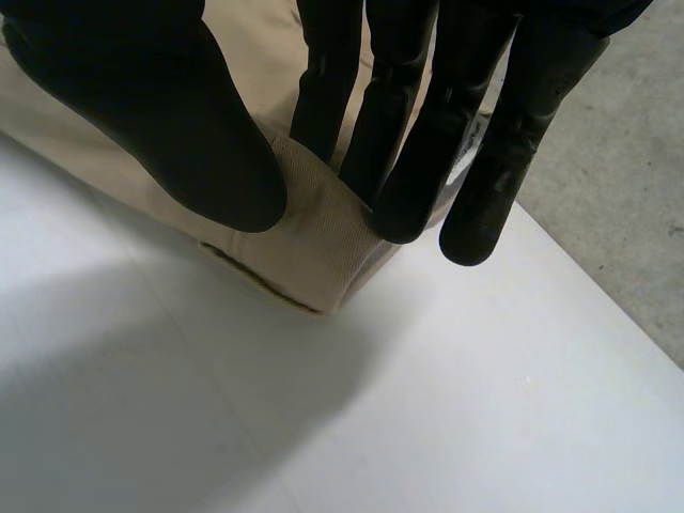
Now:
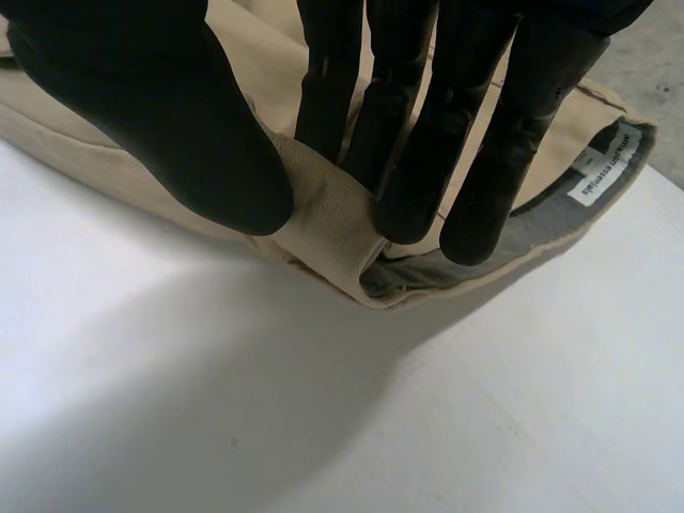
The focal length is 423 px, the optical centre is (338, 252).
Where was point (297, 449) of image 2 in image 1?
out of view
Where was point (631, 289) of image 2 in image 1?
[467, 305]
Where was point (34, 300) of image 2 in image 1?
out of view
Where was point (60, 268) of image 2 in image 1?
out of view
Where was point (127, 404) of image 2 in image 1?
out of view
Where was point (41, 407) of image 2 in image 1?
out of view
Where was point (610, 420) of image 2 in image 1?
[399, 446]
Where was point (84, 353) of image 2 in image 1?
out of view
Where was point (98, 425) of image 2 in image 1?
out of view
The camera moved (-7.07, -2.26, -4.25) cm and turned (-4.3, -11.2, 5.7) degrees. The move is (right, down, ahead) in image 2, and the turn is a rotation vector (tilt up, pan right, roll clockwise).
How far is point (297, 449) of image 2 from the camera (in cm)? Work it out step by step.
Same point in image 1: out of view, so can't triangulate
Depth: about 13.7 cm
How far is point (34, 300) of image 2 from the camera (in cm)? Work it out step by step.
Same point in image 1: out of view, so can't triangulate
Depth: about 13.6 cm
